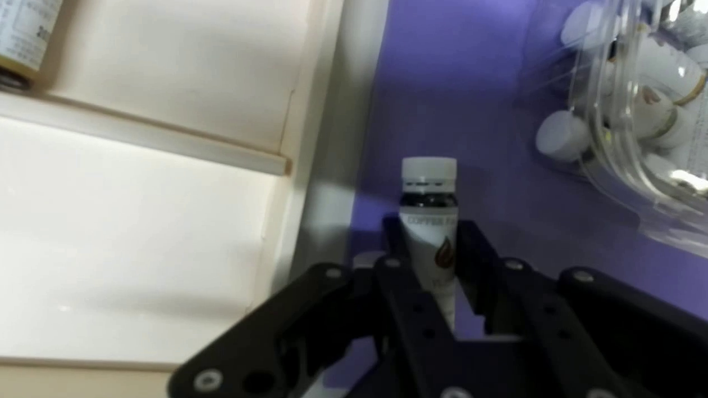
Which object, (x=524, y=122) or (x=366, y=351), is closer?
(x=366, y=351)

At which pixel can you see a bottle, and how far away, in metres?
[428,233], 0.154 metres

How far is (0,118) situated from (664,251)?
325mm

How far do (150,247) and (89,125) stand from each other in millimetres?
47

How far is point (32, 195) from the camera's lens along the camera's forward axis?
136mm

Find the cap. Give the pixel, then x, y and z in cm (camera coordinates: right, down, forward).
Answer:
(428, 169), at (2.8, -1.1, 15.7)

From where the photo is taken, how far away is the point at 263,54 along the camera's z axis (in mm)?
160

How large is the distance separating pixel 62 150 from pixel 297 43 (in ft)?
0.299

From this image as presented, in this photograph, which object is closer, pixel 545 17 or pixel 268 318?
pixel 268 318

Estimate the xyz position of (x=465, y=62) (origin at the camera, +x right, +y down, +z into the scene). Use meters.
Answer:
(0.052, -0.064, 0.193)

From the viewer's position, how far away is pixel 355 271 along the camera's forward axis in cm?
13.2

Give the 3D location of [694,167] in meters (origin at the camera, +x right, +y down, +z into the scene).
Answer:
(0.178, -0.017, 0.215)

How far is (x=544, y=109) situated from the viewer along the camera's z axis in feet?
0.689

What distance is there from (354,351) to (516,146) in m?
0.126

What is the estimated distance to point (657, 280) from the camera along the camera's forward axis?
0.245m

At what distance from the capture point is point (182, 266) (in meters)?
0.154

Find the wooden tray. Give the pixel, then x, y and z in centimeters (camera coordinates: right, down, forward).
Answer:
(136, 244), at (-7.8, 1.6, 14.8)

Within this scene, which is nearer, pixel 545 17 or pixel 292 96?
pixel 292 96

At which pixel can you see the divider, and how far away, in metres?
[140, 136], 0.147 metres

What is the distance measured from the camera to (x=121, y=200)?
14.5 cm

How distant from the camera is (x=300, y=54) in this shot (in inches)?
6.47
